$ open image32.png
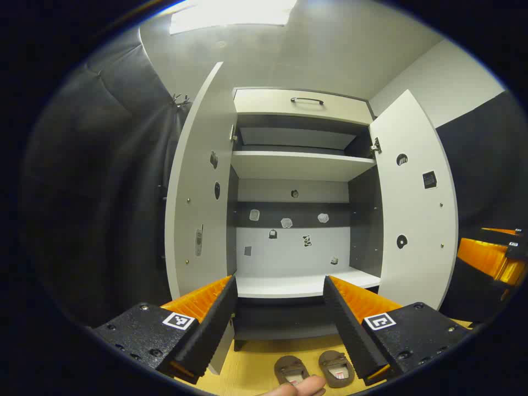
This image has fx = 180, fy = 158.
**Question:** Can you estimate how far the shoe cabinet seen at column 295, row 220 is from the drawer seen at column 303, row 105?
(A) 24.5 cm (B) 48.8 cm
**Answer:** B

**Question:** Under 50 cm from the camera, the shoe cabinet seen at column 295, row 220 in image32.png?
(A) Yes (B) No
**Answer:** B

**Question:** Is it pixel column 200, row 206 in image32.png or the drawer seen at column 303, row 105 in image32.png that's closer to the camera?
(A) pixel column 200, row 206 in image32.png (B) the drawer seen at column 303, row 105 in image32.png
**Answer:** A

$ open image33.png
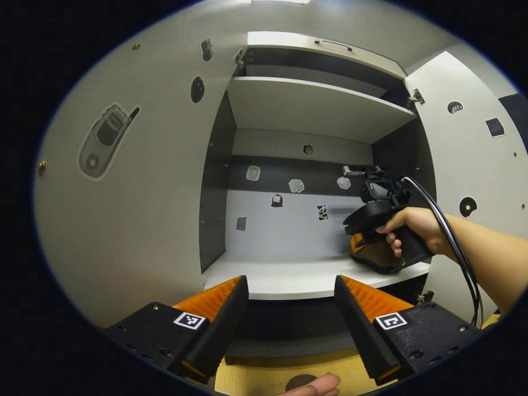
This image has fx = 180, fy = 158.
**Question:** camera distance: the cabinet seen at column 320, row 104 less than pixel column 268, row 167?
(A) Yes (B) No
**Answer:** A

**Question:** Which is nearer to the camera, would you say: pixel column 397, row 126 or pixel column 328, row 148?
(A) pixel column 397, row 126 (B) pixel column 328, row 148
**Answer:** A

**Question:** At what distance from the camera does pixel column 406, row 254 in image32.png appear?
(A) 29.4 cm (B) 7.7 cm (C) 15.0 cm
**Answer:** A

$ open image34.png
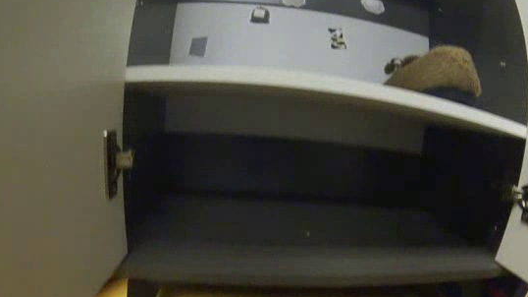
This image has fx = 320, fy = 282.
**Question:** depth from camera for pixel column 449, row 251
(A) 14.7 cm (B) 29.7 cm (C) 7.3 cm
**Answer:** B

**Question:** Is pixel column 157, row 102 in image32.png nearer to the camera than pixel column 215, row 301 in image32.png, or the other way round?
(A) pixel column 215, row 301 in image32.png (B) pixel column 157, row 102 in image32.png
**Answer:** A

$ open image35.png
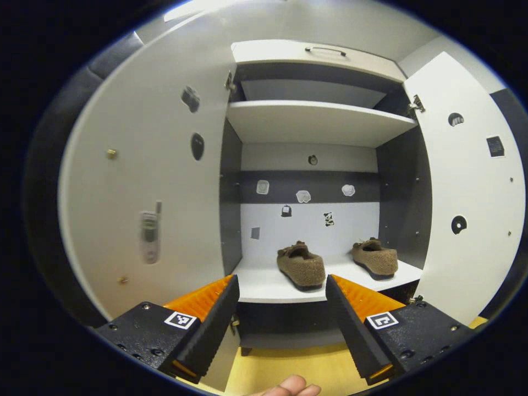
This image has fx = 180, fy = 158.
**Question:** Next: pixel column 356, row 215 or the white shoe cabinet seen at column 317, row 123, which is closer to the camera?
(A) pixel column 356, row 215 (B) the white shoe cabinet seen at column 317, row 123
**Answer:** B

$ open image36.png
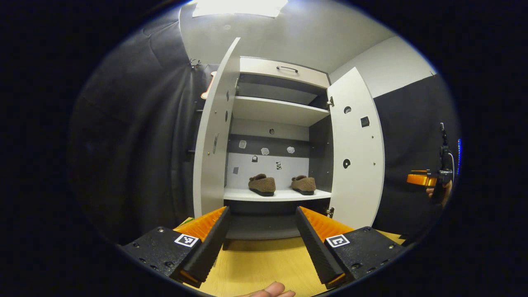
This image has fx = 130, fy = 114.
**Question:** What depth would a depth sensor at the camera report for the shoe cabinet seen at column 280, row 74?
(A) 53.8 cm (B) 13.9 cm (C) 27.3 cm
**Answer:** A

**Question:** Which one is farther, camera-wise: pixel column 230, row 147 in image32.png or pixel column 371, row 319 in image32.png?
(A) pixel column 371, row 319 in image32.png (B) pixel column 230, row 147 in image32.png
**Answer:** B

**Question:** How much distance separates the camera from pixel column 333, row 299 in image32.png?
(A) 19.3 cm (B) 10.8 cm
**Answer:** B

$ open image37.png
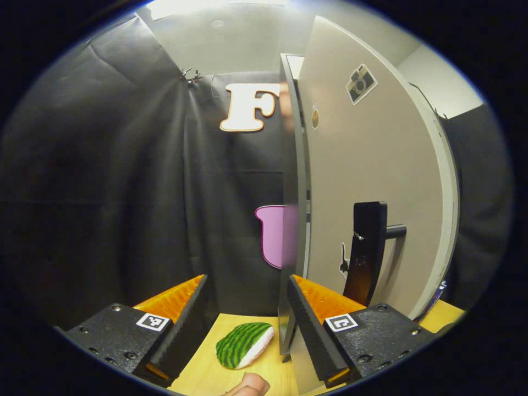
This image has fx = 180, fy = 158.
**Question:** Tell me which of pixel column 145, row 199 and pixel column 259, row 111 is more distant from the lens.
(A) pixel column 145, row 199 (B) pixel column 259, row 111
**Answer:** B

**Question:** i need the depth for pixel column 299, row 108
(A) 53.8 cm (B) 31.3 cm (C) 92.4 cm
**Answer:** B

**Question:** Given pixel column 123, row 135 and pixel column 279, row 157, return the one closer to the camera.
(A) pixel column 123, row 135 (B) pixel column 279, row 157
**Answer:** A

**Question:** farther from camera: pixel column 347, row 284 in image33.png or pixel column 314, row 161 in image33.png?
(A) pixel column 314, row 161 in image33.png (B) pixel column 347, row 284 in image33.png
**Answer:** A

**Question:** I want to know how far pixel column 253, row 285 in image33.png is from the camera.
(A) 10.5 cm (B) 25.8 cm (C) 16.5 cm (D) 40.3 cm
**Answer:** B

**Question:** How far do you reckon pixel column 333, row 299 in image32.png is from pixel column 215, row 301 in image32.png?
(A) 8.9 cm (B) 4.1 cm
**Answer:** A

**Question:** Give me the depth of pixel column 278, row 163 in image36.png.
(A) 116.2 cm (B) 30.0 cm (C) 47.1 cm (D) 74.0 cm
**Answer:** D

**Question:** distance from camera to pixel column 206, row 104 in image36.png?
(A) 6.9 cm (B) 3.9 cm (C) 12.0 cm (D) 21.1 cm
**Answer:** D

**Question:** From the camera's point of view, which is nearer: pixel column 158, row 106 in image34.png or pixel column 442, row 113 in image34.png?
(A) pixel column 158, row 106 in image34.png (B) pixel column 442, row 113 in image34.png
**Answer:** B

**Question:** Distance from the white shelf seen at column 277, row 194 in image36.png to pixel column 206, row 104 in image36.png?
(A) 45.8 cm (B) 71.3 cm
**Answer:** A

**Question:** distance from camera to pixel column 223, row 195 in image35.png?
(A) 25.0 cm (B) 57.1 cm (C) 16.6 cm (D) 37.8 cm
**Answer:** D

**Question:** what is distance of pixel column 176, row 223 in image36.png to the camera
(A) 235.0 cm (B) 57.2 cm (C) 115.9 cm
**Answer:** B

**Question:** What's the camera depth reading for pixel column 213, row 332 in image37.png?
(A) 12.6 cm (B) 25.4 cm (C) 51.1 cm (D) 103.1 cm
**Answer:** C

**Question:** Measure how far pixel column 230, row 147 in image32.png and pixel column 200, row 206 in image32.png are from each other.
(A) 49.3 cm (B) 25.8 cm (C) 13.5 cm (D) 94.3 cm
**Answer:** B

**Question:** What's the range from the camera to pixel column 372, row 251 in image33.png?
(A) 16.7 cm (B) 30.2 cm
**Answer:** B

